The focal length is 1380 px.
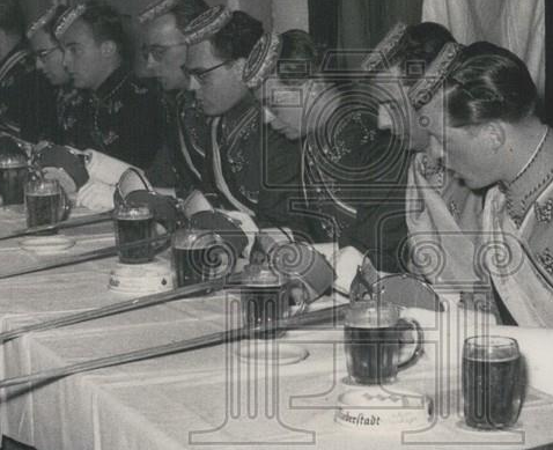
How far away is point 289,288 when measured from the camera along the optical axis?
2.39 metres

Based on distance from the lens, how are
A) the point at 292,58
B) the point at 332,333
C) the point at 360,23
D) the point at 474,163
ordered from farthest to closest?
1. the point at 360,23
2. the point at 292,58
3. the point at 474,163
4. the point at 332,333

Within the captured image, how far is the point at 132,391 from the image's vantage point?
1991mm

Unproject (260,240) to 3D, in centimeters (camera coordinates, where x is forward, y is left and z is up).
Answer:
(260, 3, -3)

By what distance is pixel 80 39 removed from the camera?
16.1 feet

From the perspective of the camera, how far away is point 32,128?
5745mm

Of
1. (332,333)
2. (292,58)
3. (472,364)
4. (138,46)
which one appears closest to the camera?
(472,364)

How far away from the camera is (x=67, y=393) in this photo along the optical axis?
2103mm

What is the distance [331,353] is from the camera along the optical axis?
217 cm

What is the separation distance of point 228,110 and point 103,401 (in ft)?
6.96

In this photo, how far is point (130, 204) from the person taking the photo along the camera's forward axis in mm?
2860

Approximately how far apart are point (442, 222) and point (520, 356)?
146 centimetres

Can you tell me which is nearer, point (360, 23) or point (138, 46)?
point (360, 23)

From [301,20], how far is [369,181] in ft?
8.62

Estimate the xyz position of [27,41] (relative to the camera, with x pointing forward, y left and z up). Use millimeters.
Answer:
(5883, 1044, 771)

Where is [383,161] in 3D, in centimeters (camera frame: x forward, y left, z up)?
(362, -28, 17)

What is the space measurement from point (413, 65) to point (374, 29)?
184 cm

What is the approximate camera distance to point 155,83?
5.25 metres

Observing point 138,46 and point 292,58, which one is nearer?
point 292,58

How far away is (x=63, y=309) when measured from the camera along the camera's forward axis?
8.36 ft

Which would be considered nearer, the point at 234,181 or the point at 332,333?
the point at 332,333

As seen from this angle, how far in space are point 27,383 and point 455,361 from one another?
0.71m

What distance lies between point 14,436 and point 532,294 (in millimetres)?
1082
